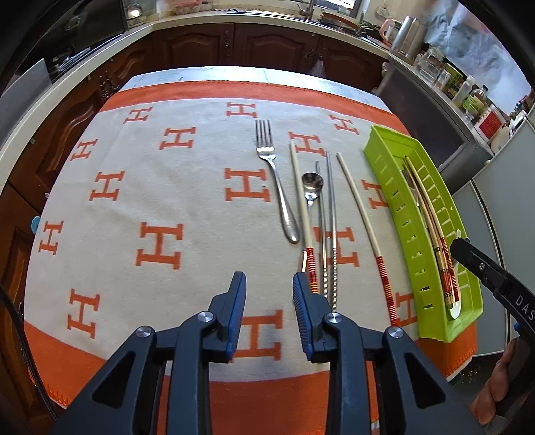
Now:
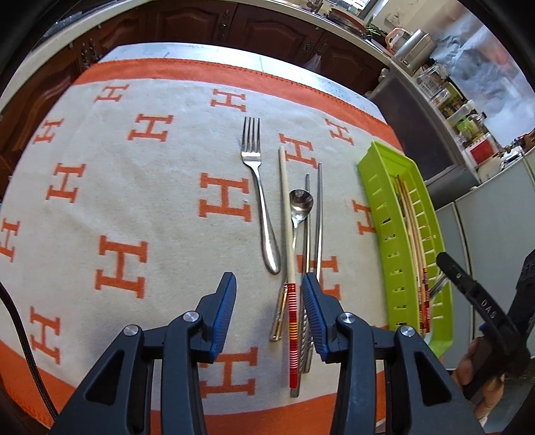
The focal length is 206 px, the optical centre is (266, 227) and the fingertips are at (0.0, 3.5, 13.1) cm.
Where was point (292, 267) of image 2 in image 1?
[310, 237]
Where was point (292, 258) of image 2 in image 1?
[309, 230]
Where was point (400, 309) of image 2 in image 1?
[421, 274]
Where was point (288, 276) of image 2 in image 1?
[307, 245]
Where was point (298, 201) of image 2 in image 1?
[309, 182]
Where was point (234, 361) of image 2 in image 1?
[261, 323]
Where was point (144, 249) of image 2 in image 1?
[180, 229]
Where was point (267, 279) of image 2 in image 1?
[288, 248]
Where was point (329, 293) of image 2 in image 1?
[347, 261]
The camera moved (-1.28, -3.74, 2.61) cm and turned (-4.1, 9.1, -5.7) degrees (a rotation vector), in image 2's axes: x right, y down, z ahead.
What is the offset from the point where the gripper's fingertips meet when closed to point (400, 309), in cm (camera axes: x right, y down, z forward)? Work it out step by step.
Match in image 1: (421, 274)
Lens distortion: too large to triangulate
Estimated depth ≈ 17.9 cm
Right of the camera ≈ 14.9 cm
Down from the camera ≈ 9.1 cm
Offset = (right, down, depth) − fingertips = (14.9, 9.1, 17.9) − (0.0, 3.5, 13.1) = (14.9, 5.6, 4.8) cm
Would closing now pinch that exact spot? no
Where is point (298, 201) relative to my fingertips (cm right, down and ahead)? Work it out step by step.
Match in image 1: (309, 182)
Lens distortion: small
Corrected for the turn = (309, 182) rotated by (4.1, -9.1, 5.7) degrees = (281, 170)
Shift in y = 170 − 201 = -31 px
Pixels from centre = 170 − 227 = -57 px
Depth = (focal length × move down − pixels from centre × move ahead) ÷ shift = (206 × (-3.74) − (-57) × 2.61) ÷ (-31) = (-770.44 − (-148.77)) ÷ (-31) = -621.67 ÷ (-31) = 20.1 cm
Right of the camera = (x − centre x) × depth ÷ focal length = (298 − 266) × 20.1 ÷ 206 = 3.1 cm
Down from the camera = (y − centre y) × depth ÷ focal length = (201 − 227) × 20.1 ÷ 206 = -2.5 cm
Offset = (right, down, depth) − fingertips = (3.1, -2.5, 20.1) − (0.0, 3.5, 13.1) = (3.1, -6.0, 7.0) cm
Would closing now pinch that exact spot? no
